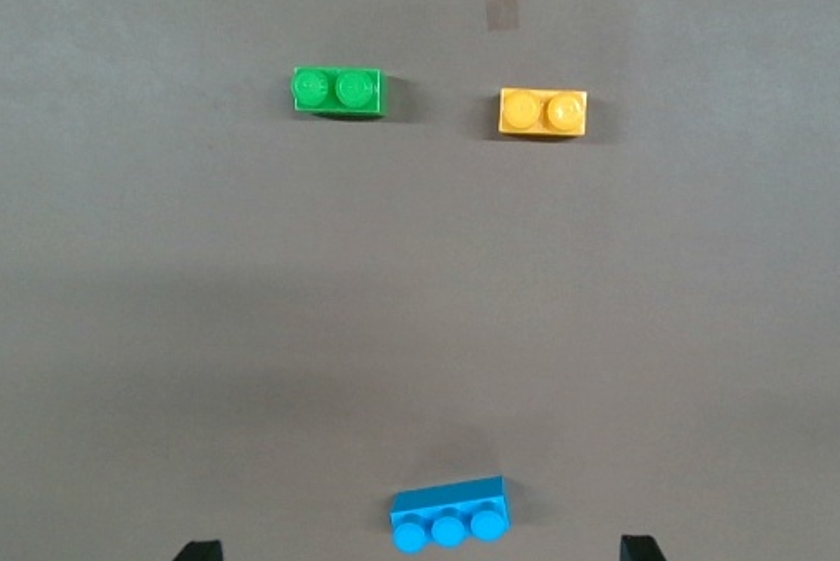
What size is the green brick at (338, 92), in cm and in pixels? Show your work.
Physical span ≈ 6.7 cm
Edges: (292, 92), (385, 92)
Span in pixels = 385 − 292 = 93 px
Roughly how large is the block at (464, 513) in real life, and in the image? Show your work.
Physical span ≈ 9.5 cm
Edges: (391, 525), (507, 507)
Span in pixels = √((507 − 391)² + (525 − 507)²) = 117 px
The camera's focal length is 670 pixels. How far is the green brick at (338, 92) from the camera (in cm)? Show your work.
Depth = focal length × physical span ÷ span in pixels = 670 × 6.7 ÷ 93 = 48.3 cm
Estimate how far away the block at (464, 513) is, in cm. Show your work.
Depth = focal length × physical span ÷ span in pixels = 670 × 9.5 ÷ 117 = 54.4 cm
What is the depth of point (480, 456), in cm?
57.4
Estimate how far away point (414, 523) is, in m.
0.536
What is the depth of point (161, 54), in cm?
51.9
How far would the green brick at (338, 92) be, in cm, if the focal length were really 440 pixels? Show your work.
Depth = focal length × physical span ÷ span in pixels = 440 × 6.7 ÷ 93 = 31.7 cm
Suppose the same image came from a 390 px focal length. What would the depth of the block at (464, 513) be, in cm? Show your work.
Depth = focal length × physical span ÷ span in pixels = 390 × 9.5 ÷ 117 = 31.7 cm
